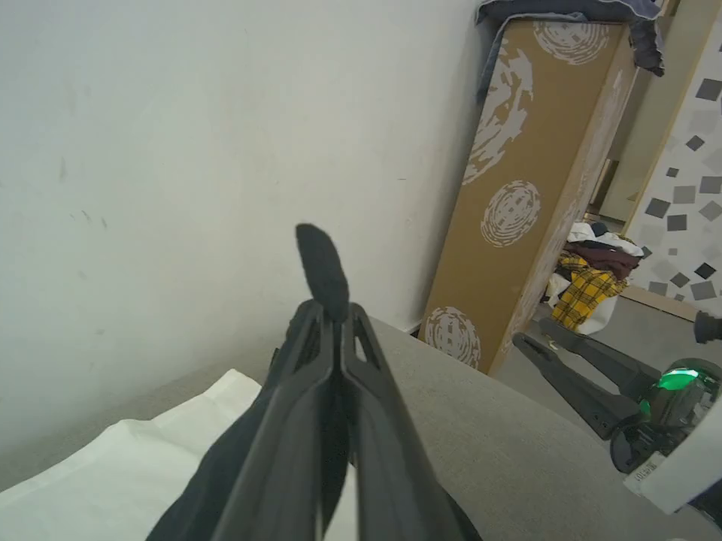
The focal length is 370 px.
Of point column 425, row 415 and the tall brown cardboard box near column 532, row 173, nearest the camera position is point column 425, row 415.
The range from the camera to point column 185, row 226 is 524 mm.
Of point column 628, row 306 and point column 231, row 203, the more distant from the viewpoint is point column 628, row 306.
Point column 382, row 107 has a depth from the camera of 761 mm.
The 3D distance between the tall brown cardboard box near column 532, row 173 and point column 628, row 306 comes to 1305 mm.
